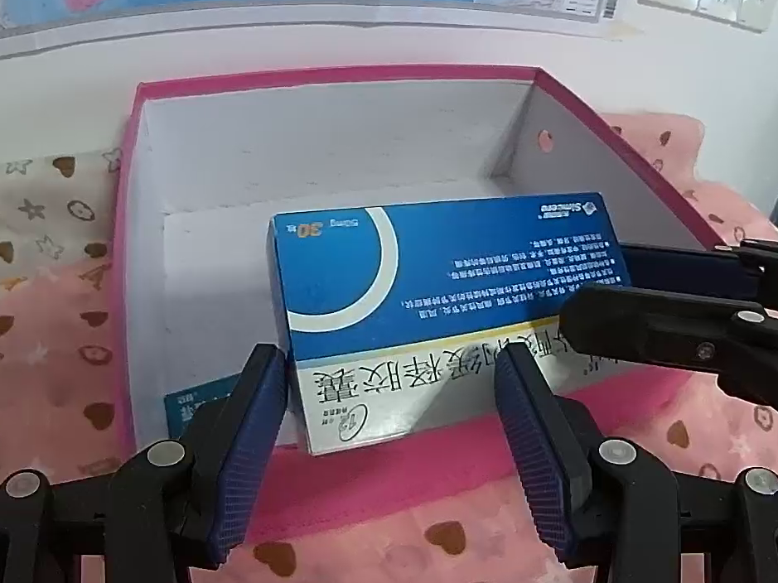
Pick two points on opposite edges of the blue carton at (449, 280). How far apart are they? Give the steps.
True size: about 5.7 cm
Opposite edges: (433, 202), (477, 415)
Size in pixels = sqrt((477 - 433)^2 + (415 - 202)^2) = 217 px
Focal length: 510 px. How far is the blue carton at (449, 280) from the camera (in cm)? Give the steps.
Distance from the camera = focal length * true size / size in pixels = 510 * 5.7 / 217 = 13.4 cm
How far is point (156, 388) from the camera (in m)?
0.20
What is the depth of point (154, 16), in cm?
28.9
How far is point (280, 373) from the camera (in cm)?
11.1
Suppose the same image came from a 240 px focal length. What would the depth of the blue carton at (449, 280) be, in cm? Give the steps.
Distance from the camera = focal length * true size / size in pixels = 240 * 5.7 / 217 = 6.3 cm
